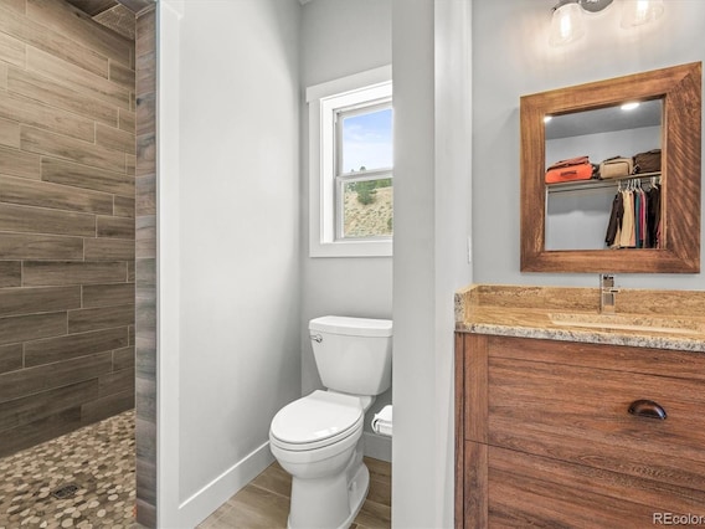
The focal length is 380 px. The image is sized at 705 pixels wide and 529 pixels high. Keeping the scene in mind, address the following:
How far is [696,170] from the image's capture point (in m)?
1.43

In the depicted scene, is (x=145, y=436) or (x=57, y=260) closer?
(x=145, y=436)

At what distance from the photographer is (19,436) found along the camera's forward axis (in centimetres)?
203

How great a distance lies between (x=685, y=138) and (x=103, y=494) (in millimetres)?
2815

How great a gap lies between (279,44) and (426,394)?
2.04m

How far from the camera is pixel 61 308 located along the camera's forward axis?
222cm

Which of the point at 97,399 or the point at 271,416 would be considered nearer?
the point at 271,416

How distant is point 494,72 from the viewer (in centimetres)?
173

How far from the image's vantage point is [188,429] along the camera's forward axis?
1.52 meters

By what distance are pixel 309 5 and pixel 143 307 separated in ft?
6.68

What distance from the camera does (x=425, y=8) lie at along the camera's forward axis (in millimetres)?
1012

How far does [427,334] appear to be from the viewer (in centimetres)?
104

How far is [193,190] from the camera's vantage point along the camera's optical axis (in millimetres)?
1546

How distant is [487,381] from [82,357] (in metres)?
2.42

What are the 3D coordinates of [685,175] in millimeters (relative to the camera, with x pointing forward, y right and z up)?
(1441, 1215, 325)

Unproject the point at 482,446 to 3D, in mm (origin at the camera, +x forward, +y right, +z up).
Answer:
(1268, 424, -599)

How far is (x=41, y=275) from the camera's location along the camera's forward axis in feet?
6.94

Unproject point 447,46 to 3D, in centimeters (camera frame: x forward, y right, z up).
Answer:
(119, 29, 68)

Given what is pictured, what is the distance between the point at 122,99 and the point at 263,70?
4.05 feet

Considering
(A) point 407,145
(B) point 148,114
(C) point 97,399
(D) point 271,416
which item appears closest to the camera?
(A) point 407,145

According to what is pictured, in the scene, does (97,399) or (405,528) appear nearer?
(405,528)

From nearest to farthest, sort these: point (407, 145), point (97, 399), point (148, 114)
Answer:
point (407, 145) < point (148, 114) < point (97, 399)

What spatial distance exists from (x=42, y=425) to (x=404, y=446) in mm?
2253
